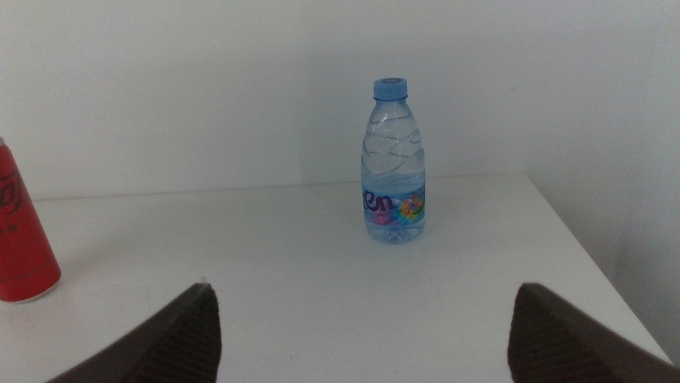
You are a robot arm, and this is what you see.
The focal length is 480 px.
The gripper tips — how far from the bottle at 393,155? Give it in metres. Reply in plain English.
Right now, the bottle at 393,155 is 0.353 metres from the gripper tips.
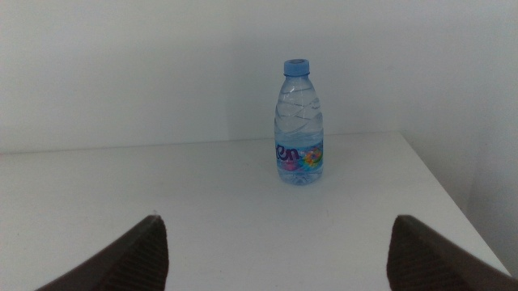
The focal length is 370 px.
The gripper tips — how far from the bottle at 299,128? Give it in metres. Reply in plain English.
Right now, the bottle at 299,128 is 0.355 metres from the gripper tips.
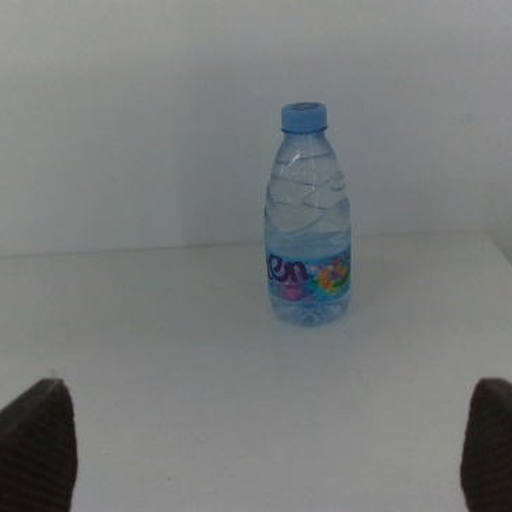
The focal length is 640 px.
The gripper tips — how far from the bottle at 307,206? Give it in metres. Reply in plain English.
Right now, the bottle at 307,206 is 0.352 metres from the gripper tips.
